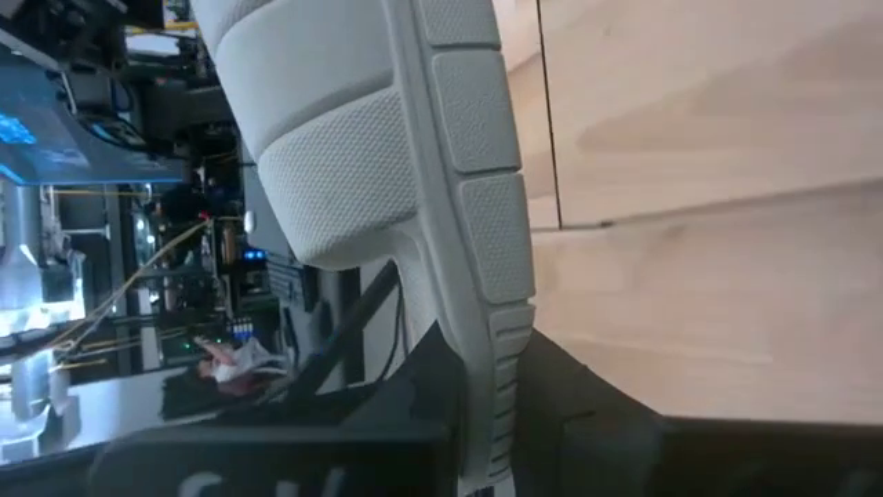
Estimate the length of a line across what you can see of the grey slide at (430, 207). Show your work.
Real span ~ 4.6 cm
Opposite edges: (299, 259), (517, 173)
Span in pixels = sqrt((517 - 299)**2 + (259 - 173)**2) = 234 px
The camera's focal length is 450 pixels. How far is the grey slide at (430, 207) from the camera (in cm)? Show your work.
Distance from the camera = focal length * real span / span in pixels = 450 * 4.6 / 234 = 8.8 cm
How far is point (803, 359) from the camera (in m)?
0.263
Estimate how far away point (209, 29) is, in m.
0.090
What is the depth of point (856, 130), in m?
0.205
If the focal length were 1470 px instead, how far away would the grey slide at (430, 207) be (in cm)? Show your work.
Distance from the camera = focal length * real span / span in pixels = 1470 * 4.6 / 234 = 28.9 cm
